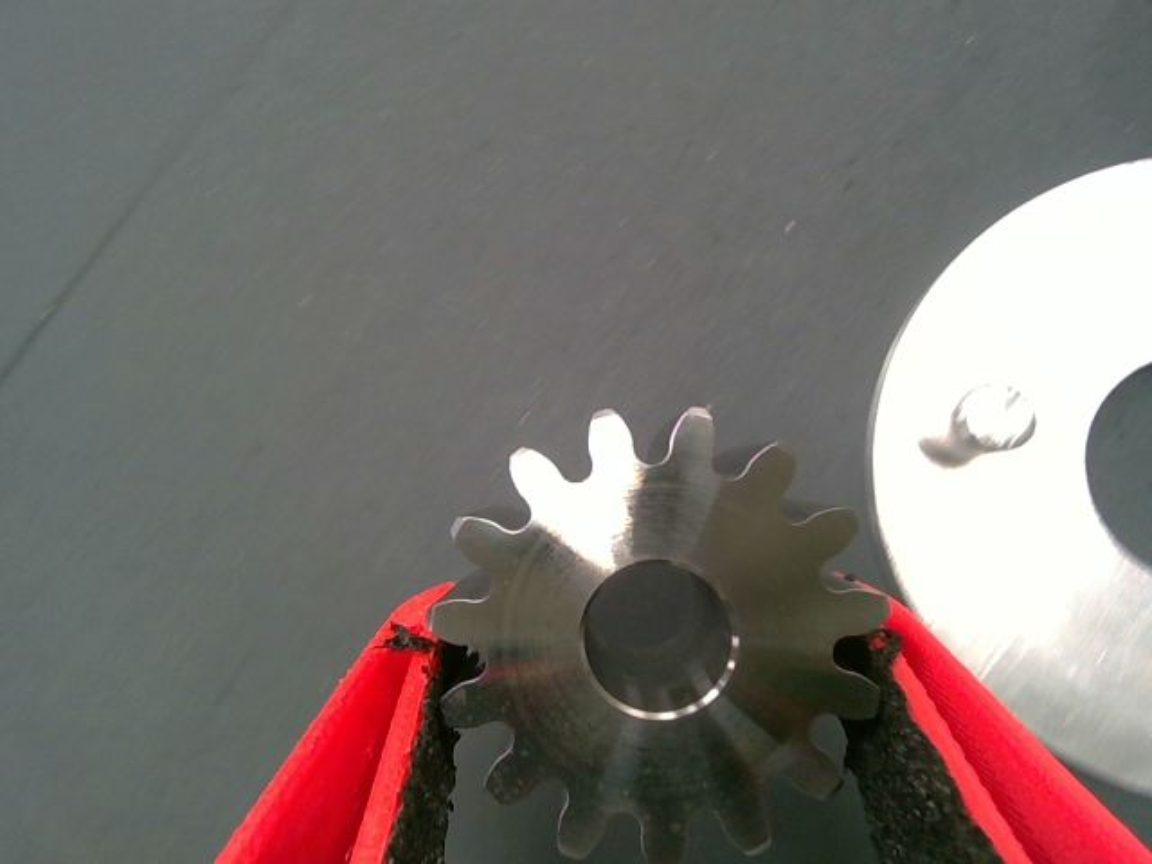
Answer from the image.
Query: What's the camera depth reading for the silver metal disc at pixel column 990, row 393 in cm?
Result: 13.3
